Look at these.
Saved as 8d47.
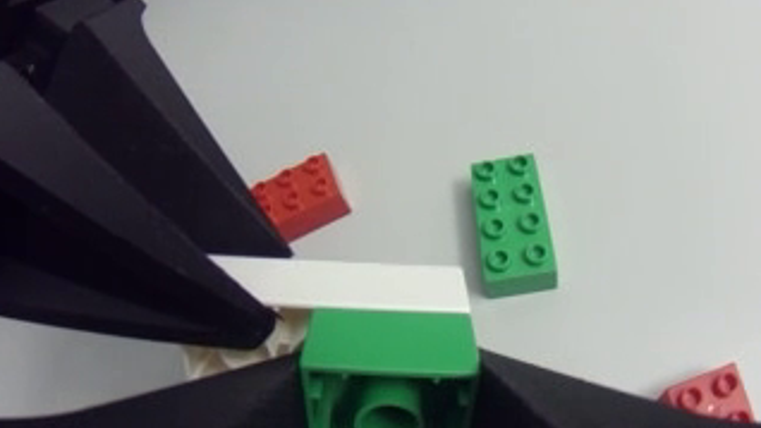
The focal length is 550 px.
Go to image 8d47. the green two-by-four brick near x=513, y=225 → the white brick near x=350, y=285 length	13.3 centimetres
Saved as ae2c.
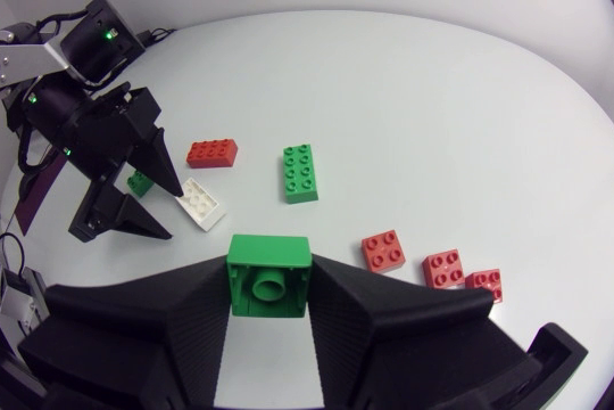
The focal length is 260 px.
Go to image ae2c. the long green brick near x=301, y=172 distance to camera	26.6 centimetres
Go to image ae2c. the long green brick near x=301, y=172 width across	3.3 centimetres
